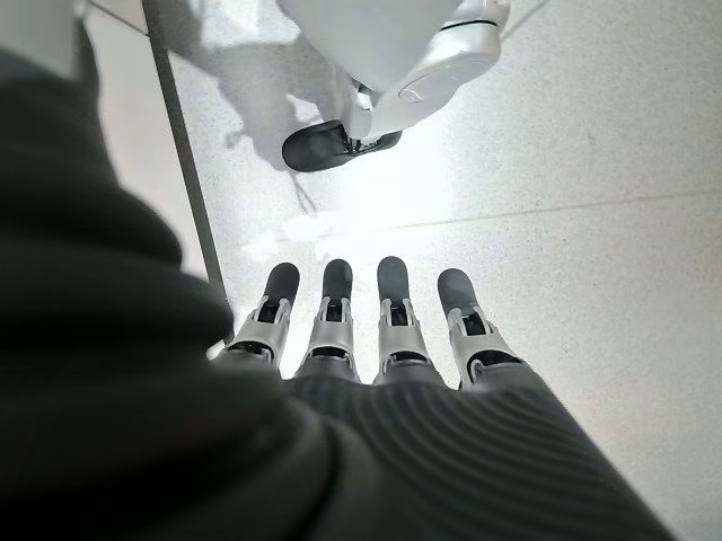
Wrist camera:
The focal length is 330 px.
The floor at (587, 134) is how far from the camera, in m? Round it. 0.52 meters.
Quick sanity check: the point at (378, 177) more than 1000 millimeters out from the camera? No.
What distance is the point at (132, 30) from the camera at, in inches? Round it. 15 inches.
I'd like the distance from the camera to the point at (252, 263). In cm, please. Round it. 57 centimeters.
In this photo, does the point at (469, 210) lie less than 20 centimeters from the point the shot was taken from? No.
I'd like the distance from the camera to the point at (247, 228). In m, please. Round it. 0.55 meters.
